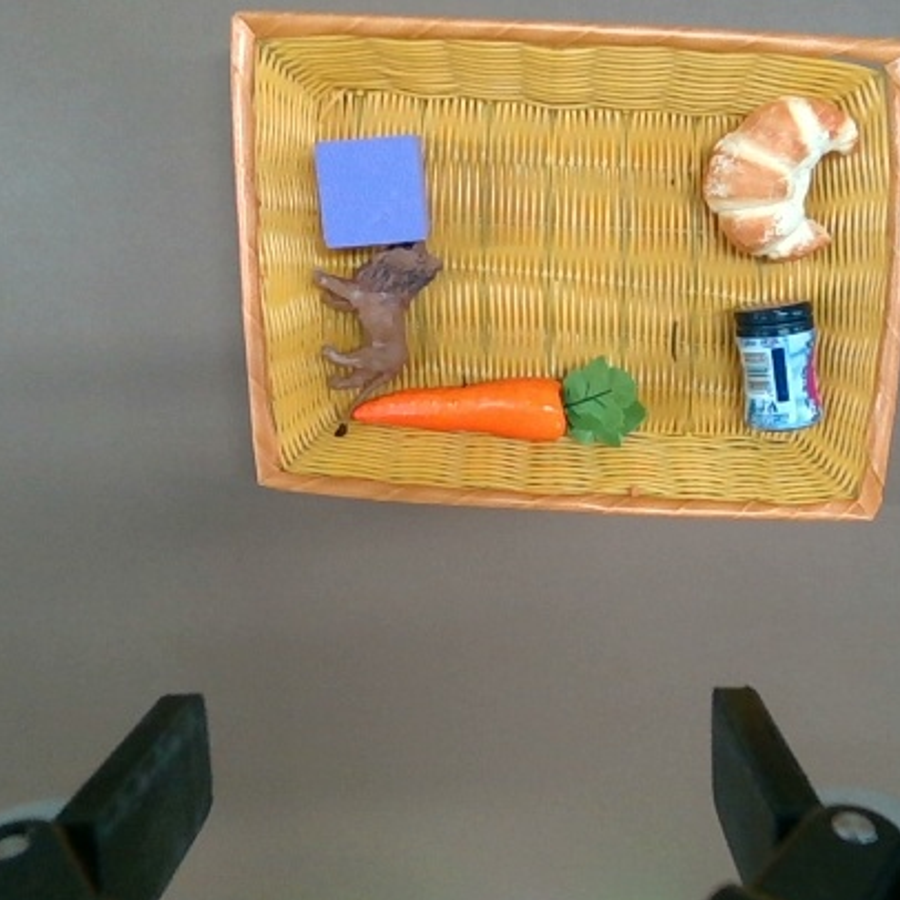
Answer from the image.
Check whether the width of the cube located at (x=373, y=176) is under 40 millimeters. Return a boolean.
False
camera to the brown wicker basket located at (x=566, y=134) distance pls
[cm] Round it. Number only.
55
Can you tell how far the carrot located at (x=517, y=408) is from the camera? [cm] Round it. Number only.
55
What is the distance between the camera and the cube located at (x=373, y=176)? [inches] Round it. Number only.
20
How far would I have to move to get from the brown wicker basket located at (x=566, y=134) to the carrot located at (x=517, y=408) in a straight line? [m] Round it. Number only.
0.18
